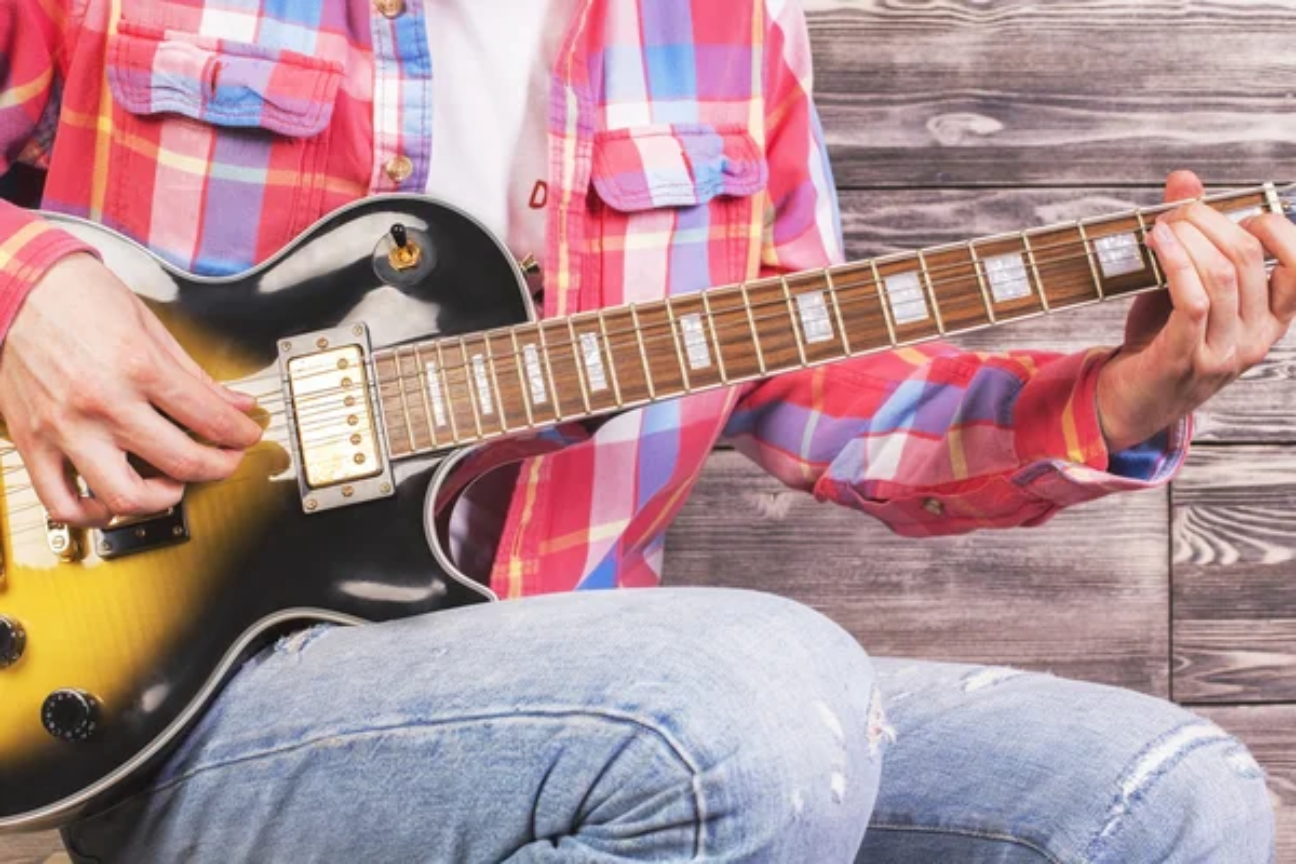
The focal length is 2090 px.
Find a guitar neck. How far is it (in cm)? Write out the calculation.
Pixel: (757, 327)
Opposite edges: (387, 411), (1281, 210)
Size in the image = √((1281 − 387)² + (411 − 210)²) = 916 px
Actual size ≈ 48.6 cm
Depth = focal length × actual size / size in the image = 2090 × 48.6 / 916 = 110.9 cm
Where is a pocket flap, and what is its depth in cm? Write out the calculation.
Pixel: (221, 81)
Opposite edges: (109, 61), (333, 100)
Size in the image = √((333 − 109)² + (100 − 61)²) = 227 px
Actual size ≈ 12.3 cm
Depth = focal length × actual size / size in the image = 2090 × 12.3 / 227 = 113.2 cm
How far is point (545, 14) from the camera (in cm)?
121.4
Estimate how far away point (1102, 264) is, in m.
1.127
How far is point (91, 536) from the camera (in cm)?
103.4
